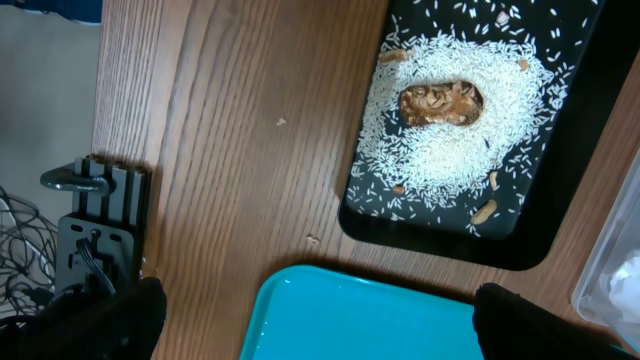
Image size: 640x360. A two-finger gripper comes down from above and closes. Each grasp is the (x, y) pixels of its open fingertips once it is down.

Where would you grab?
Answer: [[442, 64], [448, 141]]

